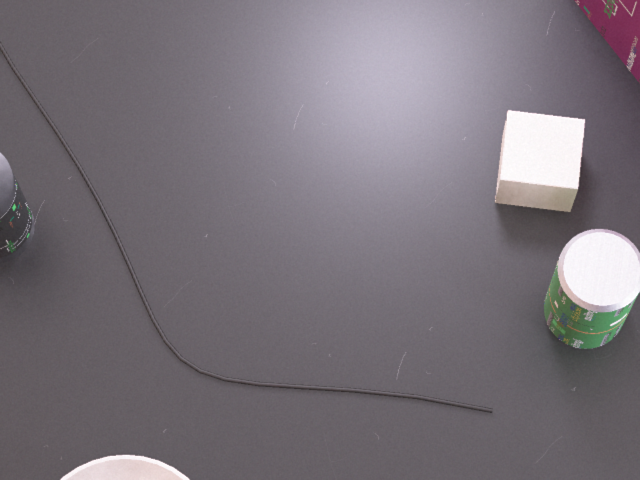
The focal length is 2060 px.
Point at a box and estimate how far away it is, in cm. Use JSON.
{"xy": [540, 161], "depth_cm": 165.3}
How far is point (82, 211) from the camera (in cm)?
170.9
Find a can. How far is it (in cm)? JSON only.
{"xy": [592, 288], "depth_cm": 155.8}
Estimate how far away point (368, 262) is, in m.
1.693
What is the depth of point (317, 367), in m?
1.667
